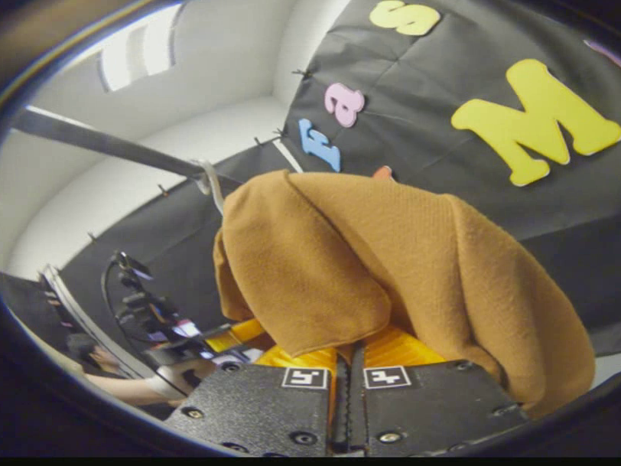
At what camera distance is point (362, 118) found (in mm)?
680

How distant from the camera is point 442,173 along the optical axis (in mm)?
575

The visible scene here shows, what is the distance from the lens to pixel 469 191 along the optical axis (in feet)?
1.756

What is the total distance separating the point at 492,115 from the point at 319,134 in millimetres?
643

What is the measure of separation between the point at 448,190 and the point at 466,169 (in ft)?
0.328

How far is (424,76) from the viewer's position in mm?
378

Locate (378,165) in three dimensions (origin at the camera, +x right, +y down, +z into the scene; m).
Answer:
(0.222, -0.263, 0.735)

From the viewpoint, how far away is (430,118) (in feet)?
1.578

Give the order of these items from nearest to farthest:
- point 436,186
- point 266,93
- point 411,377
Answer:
point 411,377 < point 436,186 < point 266,93

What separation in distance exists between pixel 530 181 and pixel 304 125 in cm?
84.0

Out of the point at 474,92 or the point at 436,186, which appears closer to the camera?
the point at 474,92

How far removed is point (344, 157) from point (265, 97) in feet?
4.196

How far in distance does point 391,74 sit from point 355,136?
0.313 metres

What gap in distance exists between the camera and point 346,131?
0.750 metres

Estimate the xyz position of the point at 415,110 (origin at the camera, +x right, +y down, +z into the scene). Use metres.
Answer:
(0.270, -0.390, 0.498)

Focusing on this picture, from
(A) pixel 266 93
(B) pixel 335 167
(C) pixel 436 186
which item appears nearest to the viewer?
(C) pixel 436 186

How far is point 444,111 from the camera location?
42.4 cm

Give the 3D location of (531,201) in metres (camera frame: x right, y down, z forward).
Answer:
(0.572, -0.107, 0.380)

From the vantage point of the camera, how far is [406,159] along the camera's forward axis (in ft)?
2.111

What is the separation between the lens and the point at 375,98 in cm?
57.9

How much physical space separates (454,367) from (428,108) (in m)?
0.638

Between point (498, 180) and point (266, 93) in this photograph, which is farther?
point (266, 93)

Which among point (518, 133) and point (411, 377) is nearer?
point (411, 377)
